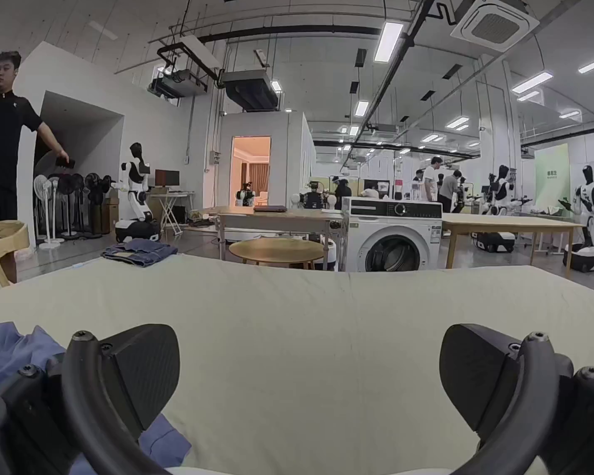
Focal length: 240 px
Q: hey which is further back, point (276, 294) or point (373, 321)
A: point (276, 294)
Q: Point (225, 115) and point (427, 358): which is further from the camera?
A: point (225, 115)
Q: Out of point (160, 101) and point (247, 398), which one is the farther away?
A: point (160, 101)
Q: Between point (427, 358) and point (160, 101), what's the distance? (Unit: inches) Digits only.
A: 250.5
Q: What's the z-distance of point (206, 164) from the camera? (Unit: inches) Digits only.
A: 221.5
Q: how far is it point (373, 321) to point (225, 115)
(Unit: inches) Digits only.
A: 269.9
